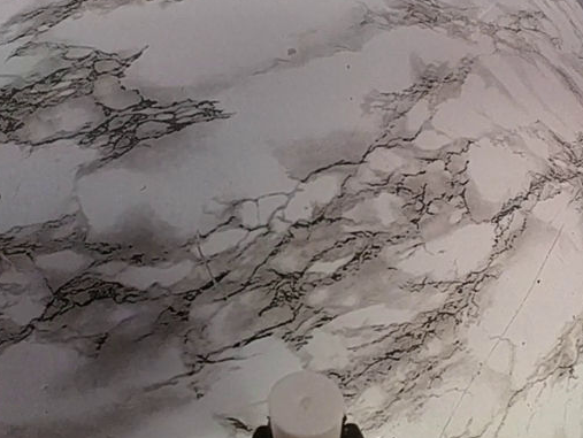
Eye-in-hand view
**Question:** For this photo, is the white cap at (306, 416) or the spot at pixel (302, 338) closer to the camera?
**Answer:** the white cap at (306, 416)

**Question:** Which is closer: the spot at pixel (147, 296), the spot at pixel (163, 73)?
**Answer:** the spot at pixel (147, 296)

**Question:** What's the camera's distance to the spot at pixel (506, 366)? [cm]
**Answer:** 18.7 cm

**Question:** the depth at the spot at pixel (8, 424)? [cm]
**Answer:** 11.1 cm

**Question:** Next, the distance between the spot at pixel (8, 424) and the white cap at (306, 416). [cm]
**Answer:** 13.1 cm

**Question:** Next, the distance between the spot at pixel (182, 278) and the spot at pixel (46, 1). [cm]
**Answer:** 17.3 cm

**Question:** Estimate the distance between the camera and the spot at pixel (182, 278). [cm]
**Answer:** 15.0 cm

